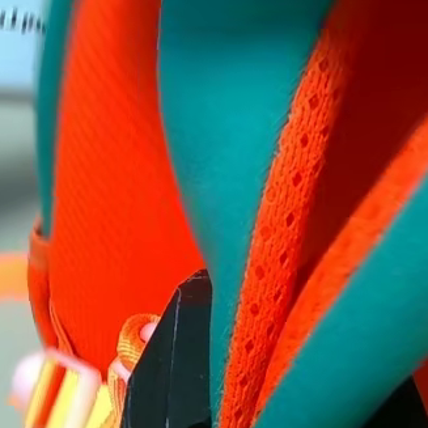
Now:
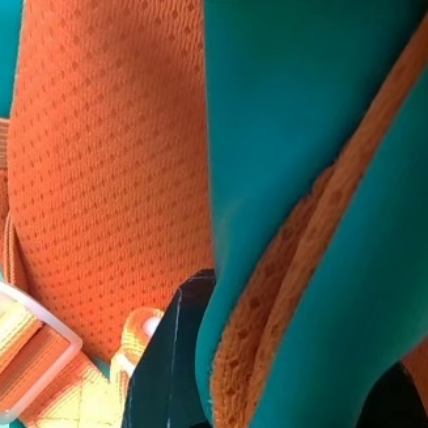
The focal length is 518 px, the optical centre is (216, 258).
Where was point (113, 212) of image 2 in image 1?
hidden
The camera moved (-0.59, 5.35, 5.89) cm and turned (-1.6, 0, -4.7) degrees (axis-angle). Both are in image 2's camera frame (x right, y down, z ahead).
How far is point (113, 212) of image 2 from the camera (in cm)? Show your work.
In image 1: hidden, so can't triangulate
Estimated depth ≈ 11.9 cm
